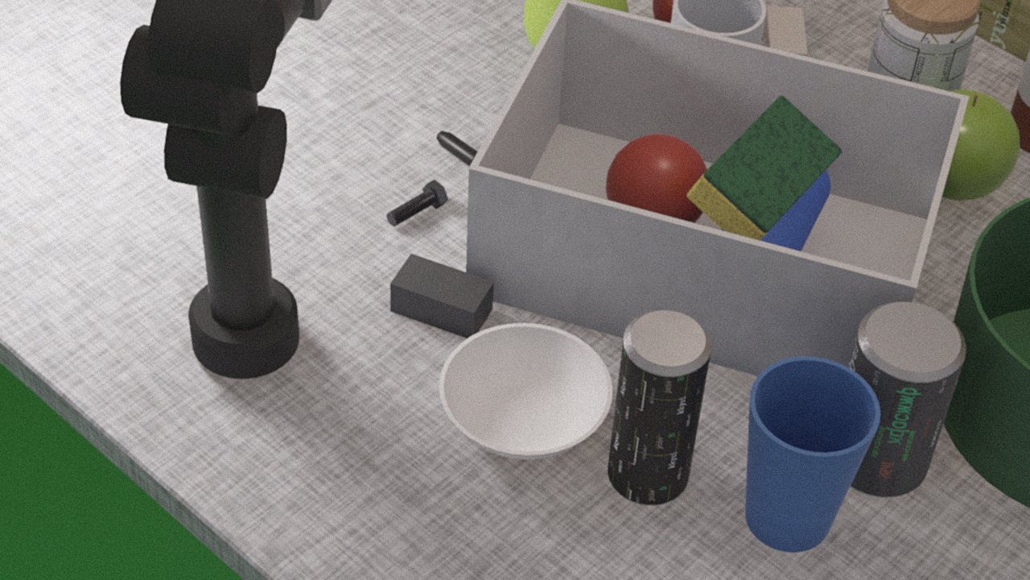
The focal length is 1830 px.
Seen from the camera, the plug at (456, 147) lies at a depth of 1.386 metres.
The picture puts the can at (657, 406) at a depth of 1.097 metres.
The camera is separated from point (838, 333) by 1.199 metres.
